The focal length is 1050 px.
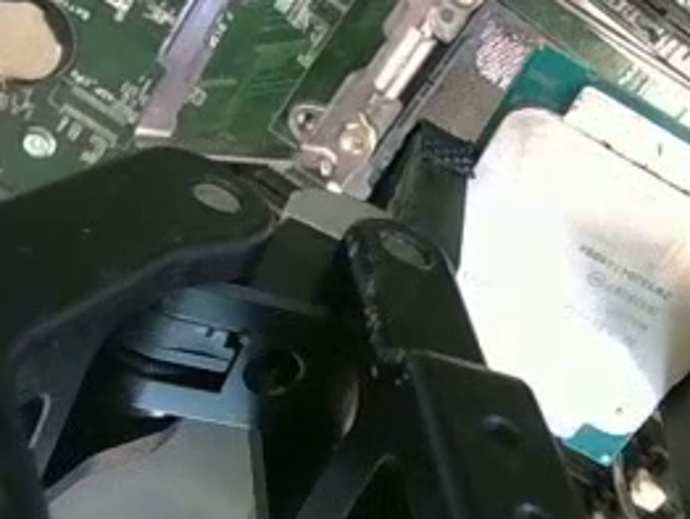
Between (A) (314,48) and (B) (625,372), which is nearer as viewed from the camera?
(B) (625,372)

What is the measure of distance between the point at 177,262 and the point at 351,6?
0.17 meters

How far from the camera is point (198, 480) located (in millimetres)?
250

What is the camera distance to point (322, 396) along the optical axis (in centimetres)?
11.1

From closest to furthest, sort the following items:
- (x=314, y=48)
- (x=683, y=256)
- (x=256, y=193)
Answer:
(x=256, y=193)
(x=683, y=256)
(x=314, y=48)

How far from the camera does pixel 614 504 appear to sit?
0.953ft

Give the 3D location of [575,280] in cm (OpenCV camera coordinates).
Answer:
(3.2, 0.3, 14.4)

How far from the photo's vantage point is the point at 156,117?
21.6 cm

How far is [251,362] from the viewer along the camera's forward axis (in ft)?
0.36

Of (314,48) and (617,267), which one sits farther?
(314,48)

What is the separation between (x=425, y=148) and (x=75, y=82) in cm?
15.5

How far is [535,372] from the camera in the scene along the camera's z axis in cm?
15.2

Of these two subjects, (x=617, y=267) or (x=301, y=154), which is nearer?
(x=617, y=267)

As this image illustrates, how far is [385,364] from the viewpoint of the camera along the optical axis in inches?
3.72

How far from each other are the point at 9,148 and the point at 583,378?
7.38 inches

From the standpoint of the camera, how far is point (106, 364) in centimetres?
10.5

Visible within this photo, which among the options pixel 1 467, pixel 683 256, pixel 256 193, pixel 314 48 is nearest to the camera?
pixel 1 467

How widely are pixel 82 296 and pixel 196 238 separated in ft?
0.05

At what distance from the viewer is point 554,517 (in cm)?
8.0

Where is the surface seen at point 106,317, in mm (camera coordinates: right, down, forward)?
(-20, 5, 93)

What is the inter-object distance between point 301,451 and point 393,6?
16.6 cm

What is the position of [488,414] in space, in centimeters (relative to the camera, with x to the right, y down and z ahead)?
(1.2, 1.3, 8.8)

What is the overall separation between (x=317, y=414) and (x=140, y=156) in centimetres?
3.2
